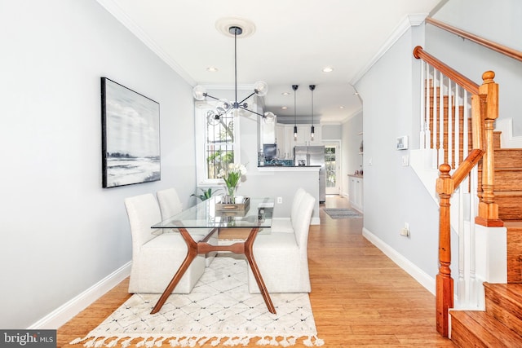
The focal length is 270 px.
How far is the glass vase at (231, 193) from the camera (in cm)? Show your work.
Endpoints: (231, 186), (231, 203)
Real size ≈ 17.6 cm
Size in the image = 203 - 186 = 17 px
Depth = focal length · real size / size in the image = 270 · 17.6 / 17 = 279.5 cm
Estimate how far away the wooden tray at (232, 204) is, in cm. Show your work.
Endpoints: (215, 204), (249, 204)
Real size ≈ 32.2 cm
Size in the image = 249 - 215 = 34 px
Depth = focal length · real size / size in the image = 270 · 32.2 / 34 = 255.7 cm
